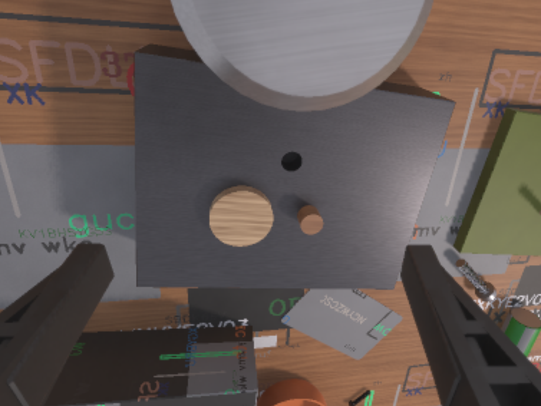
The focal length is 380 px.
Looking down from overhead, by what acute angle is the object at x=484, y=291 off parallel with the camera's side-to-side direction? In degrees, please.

46

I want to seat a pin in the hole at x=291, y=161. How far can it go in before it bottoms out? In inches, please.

0.5

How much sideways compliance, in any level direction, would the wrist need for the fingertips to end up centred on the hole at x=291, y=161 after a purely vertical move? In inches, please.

0.9

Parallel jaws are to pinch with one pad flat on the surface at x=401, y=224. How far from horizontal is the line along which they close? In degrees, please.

90

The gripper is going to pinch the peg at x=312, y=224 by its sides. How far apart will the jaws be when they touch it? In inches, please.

0.5

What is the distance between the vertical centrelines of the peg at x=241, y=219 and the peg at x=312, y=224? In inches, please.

1.4

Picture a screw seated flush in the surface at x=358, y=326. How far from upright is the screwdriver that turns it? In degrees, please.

0

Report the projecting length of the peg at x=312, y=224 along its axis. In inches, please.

0.4

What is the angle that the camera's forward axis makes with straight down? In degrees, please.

28

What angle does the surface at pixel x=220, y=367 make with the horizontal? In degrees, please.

90

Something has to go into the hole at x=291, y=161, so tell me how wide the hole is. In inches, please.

0.4

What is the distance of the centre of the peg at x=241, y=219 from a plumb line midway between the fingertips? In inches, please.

1.2

